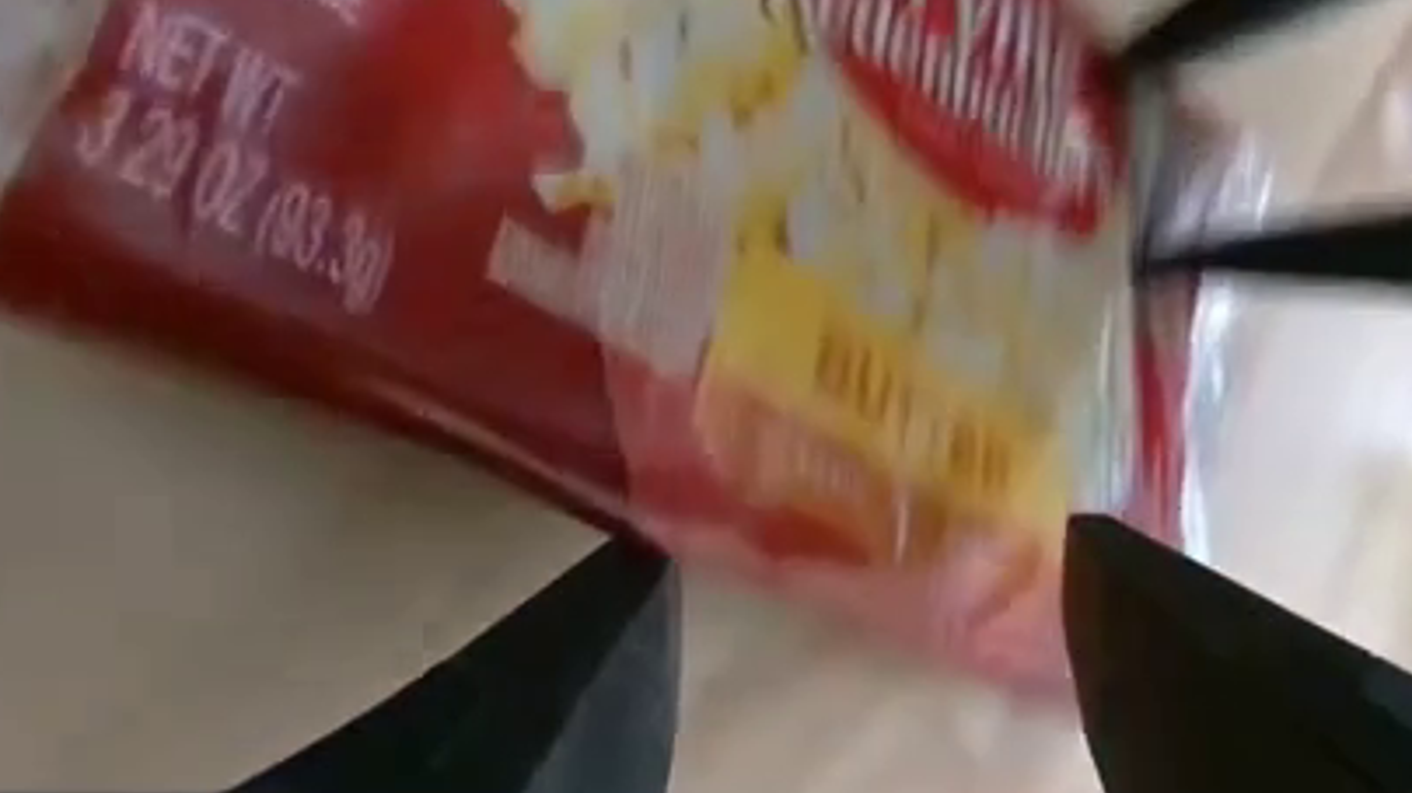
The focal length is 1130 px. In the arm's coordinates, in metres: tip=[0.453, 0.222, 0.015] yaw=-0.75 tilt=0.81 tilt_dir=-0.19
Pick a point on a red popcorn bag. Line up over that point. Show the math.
Red popcorn bag: pixel (557, 270)
Where the gripper would land: (750, 538)
Offset right in the image ~ -0.025 m
Offset up in the image ~ 0.027 m
Image right, in the arm's axes = (cos(yaw), sin(yaw)) = (cos(-0.75), sin(-0.75)) = (0.732, -0.682)
Image up, in the arm's axes = (-sin(yaw), cos(yaw)) = (0.682, 0.732)
Move = offset right * image right + offset up * image up = -0.025 * (0.732, -0.682) + 0.027 * (0.682, 0.732) = (0.000, 0.037) m
New position = tip + move = (0.453, 0.222) + (0.000, 0.037) = (0.453, 0.259) m
Length of the move = sqrt(0.000**2 + 0.037**2) = 0.037 m
Lined up already (within 0.02 m)? 0.037 >= 0.02, so no
